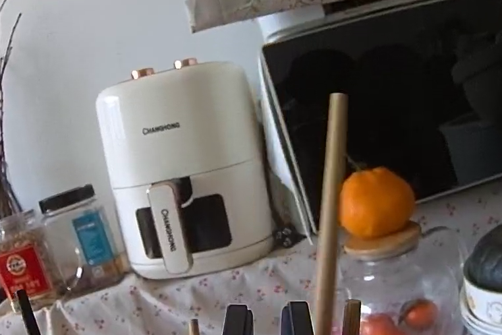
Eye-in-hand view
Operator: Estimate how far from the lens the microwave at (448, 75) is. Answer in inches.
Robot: 23.4
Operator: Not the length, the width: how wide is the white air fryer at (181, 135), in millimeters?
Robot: 229
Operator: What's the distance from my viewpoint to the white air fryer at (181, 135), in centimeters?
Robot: 66.0
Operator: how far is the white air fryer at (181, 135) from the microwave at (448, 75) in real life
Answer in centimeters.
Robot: 36.7
